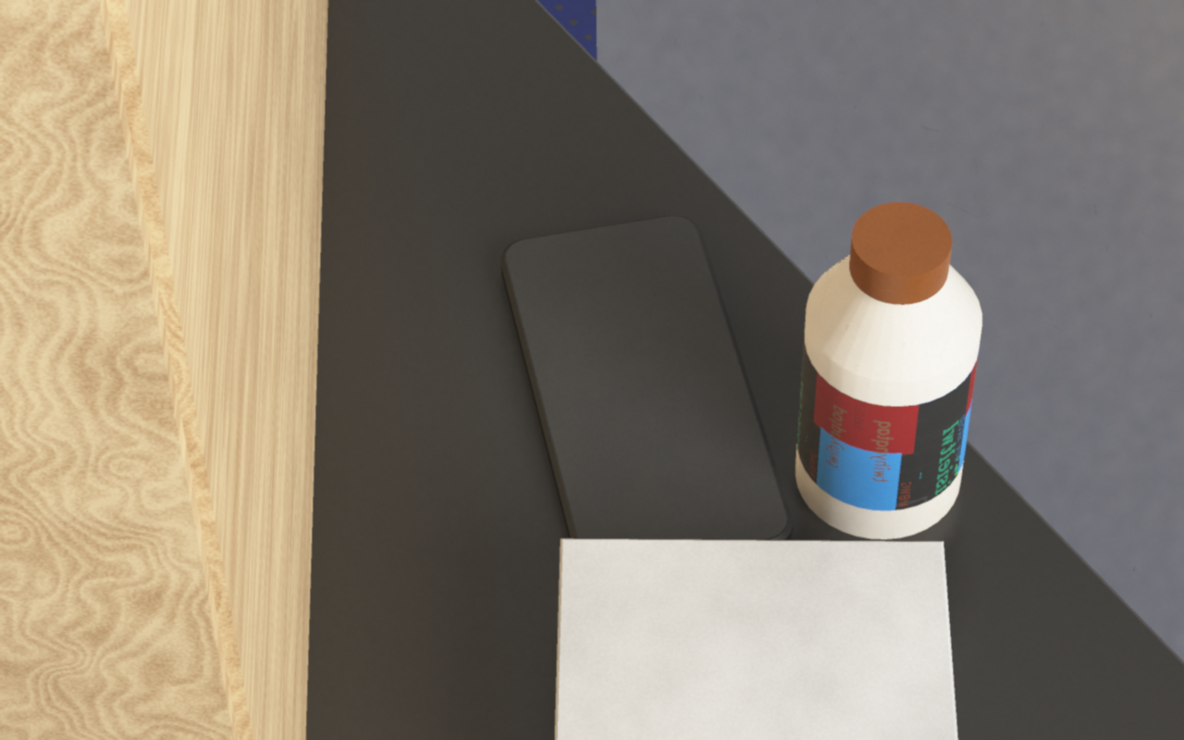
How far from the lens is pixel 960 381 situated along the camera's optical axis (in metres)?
0.92

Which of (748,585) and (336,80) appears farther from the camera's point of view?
(336,80)

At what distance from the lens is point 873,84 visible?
1.53m

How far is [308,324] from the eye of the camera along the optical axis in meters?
0.99

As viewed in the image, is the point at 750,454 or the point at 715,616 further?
the point at 750,454

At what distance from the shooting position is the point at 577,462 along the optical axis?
0.98 m

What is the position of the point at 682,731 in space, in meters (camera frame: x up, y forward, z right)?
(-0.104, 0.874, 0.026)

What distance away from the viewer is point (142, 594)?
705 millimetres

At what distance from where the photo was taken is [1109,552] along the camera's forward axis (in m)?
1.54

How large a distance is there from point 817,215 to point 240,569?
937mm

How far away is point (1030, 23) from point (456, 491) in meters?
0.51

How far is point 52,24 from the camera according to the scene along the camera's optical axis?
1.855 ft

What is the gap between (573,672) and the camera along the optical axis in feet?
2.91

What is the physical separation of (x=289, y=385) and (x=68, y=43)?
1.141 ft

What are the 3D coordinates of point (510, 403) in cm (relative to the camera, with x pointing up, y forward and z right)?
(-1.1, 100.9, -2.7)

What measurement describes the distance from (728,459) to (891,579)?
94 millimetres

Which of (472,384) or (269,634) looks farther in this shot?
(472,384)

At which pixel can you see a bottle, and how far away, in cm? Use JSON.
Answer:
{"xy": [887, 377], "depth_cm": 91.1}
